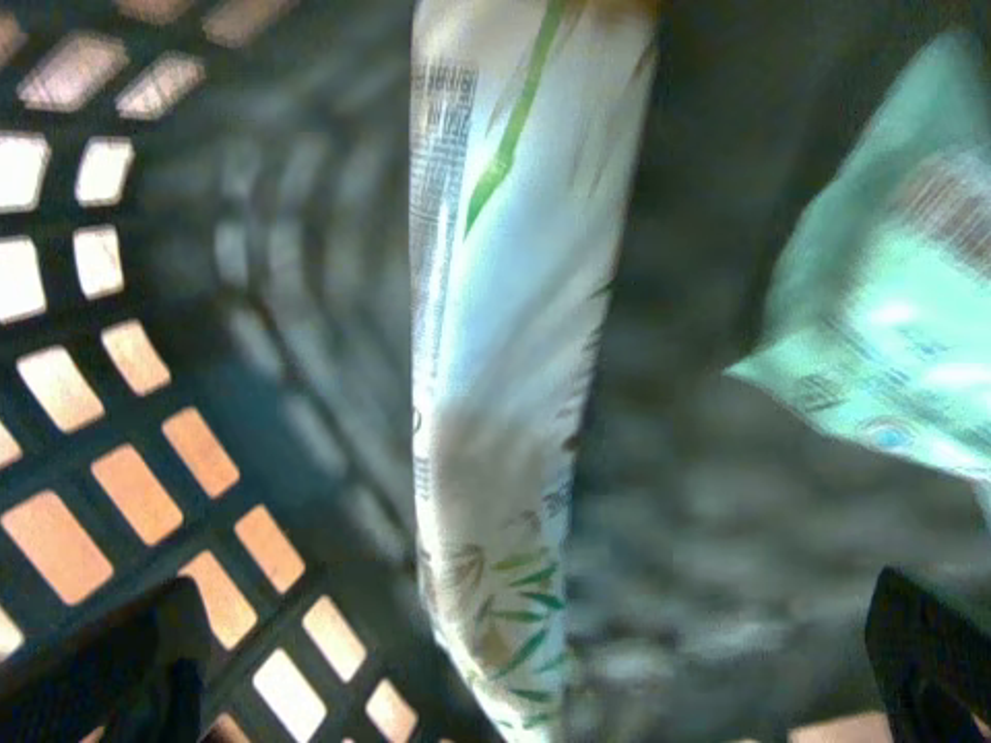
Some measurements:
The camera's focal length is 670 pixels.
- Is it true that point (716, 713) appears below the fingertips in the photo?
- Yes.
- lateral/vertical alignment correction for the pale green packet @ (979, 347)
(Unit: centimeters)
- Move 8 centimetres right and 2 centimetres up.
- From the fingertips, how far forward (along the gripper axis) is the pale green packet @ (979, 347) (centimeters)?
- 5 centimetres more.
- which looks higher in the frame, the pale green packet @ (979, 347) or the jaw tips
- The pale green packet @ (979, 347) is higher in the frame.
